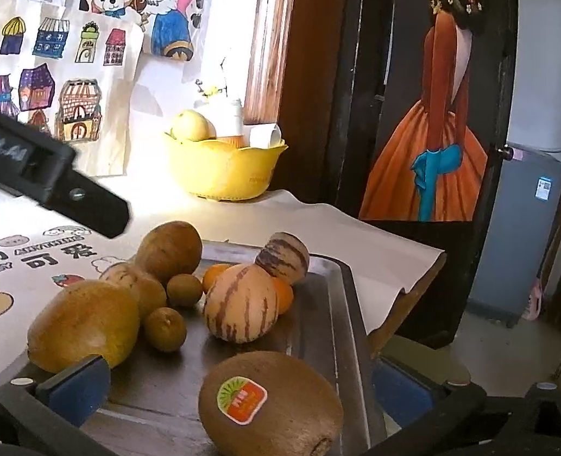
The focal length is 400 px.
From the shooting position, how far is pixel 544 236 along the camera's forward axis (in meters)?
1.660

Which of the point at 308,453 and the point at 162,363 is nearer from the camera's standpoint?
the point at 308,453

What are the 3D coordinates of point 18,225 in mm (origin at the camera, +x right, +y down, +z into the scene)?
(-317, -8, 421)

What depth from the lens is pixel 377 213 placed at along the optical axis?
107.5 centimetres

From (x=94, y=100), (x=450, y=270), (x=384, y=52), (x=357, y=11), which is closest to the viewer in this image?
(x=94, y=100)

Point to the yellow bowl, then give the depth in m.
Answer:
(225, 172), 0.607 m

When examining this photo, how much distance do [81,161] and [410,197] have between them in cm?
88.2

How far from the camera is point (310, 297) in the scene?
14.01 inches

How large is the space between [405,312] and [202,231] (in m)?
0.263

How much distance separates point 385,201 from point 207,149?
0.631m

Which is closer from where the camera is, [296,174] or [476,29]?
[296,174]

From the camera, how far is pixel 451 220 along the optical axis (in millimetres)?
1282

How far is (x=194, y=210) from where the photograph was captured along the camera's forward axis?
0.582 metres

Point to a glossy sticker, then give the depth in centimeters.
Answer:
(241, 398), 15.2 centimeters

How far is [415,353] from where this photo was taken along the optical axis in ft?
2.530

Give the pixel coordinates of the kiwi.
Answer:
(271, 411)

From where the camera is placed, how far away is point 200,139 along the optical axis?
59.1 centimetres

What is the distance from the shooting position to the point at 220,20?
0.721 m

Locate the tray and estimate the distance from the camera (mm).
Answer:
(345,316), 303 mm

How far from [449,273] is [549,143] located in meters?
1.312

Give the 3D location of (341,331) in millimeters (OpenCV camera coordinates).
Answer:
(46, 75, 290)
